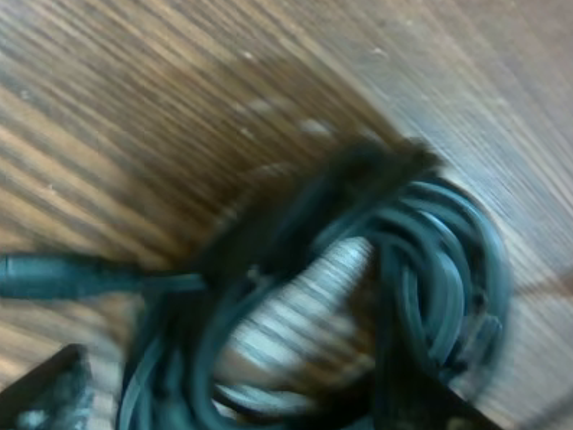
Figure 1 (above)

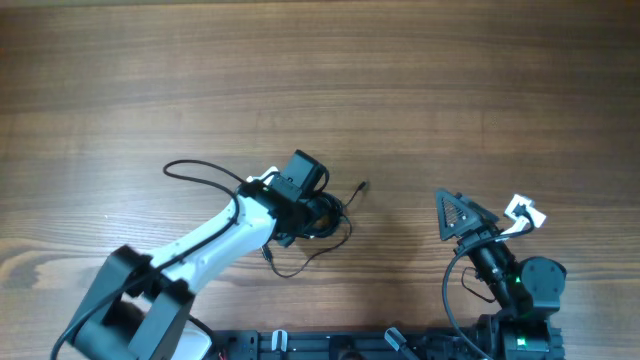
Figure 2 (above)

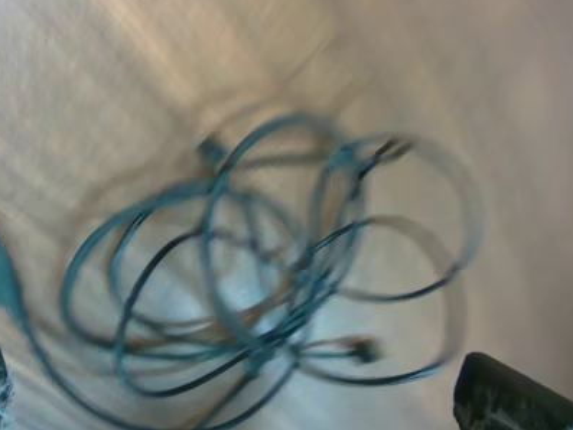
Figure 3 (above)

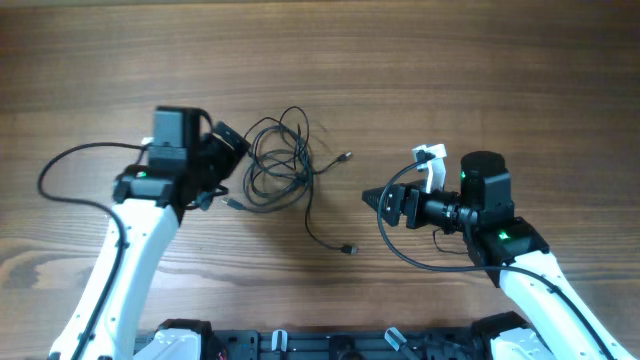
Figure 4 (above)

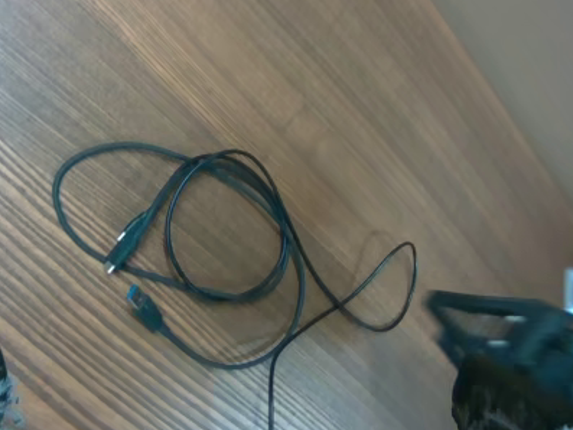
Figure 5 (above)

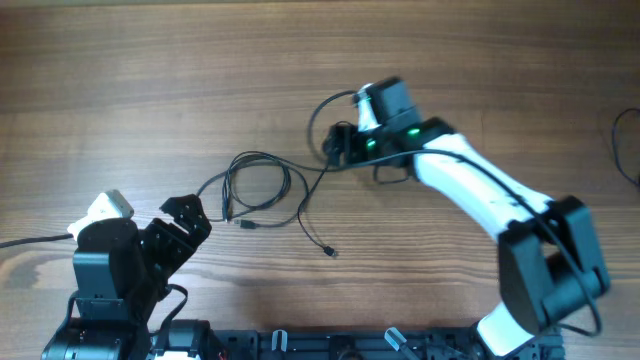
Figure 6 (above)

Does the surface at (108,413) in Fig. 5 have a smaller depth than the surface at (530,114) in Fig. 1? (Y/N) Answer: N
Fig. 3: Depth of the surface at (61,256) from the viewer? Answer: ~8.1 inches
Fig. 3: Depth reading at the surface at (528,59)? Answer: ~14.6 inches
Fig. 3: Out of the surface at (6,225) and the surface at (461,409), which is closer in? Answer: The surface at (461,409)
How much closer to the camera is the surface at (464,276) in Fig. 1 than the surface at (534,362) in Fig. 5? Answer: 7.6 inches
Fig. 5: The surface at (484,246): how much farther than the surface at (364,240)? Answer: ~5.2 inches
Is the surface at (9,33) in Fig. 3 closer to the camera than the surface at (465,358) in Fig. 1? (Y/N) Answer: N
